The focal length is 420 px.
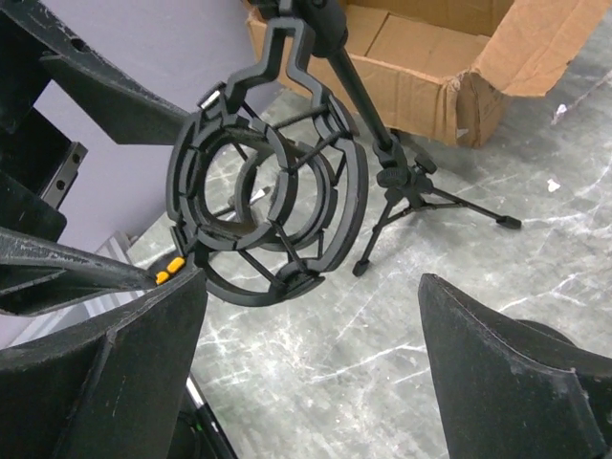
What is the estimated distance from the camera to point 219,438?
463 mm

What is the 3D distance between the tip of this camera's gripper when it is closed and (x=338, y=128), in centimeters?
5.8

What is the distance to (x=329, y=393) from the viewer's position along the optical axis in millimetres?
430

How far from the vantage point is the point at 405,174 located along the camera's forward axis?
308 mm

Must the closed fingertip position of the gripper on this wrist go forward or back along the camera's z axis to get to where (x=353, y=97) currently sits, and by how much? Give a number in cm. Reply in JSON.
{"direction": "forward", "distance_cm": 8.3}

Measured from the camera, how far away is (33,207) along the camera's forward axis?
0.747 feet

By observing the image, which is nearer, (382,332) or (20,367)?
(20,367)

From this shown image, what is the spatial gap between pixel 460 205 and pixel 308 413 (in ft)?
0.879

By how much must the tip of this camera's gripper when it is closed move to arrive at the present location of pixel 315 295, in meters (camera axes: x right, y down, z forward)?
(0.009, 0.055, 0.313)

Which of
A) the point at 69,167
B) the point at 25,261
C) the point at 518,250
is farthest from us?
the point at 518,250

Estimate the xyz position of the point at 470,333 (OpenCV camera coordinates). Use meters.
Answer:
(0.037, 0.023, 0.092)

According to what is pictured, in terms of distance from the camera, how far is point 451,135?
0.346 m

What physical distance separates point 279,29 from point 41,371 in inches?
5.70

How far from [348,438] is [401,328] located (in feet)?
0.396

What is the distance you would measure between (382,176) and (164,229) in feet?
1.222

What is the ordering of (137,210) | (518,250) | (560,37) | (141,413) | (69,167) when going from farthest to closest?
(137,210)
(518,250)
(560,37)
(69,167)
(141,413)

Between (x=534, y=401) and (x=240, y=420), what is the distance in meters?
0.452

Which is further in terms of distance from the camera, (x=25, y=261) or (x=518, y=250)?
(x=518, y=250)

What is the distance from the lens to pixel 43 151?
245mm

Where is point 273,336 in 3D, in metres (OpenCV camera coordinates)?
(-0.037, 0.120, 0.472)

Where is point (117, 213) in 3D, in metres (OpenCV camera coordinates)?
(-0.261, -0.022, 0.585)

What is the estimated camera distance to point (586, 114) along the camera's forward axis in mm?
392

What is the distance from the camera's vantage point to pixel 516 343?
0.262ft

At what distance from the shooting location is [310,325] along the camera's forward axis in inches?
17.98

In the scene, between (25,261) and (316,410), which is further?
(316,410)

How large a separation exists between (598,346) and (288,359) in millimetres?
297

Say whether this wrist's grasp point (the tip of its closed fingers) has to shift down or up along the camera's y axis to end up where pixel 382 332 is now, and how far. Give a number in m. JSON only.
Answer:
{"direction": "down", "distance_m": 0.087}
